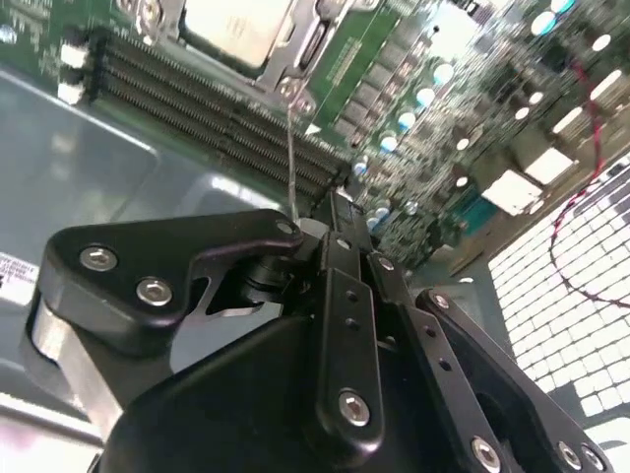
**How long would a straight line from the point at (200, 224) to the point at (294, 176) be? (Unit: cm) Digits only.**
13.8

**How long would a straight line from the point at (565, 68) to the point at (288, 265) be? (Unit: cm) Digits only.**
15.8

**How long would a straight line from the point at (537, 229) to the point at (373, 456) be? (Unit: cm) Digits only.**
15.7

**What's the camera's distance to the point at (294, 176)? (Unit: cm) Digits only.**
22.7

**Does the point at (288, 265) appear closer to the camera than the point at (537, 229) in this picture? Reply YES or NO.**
YES

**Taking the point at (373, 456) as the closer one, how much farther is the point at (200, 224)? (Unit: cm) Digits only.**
3.0

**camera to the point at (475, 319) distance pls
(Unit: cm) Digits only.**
18.4

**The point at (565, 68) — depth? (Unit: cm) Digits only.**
17.2

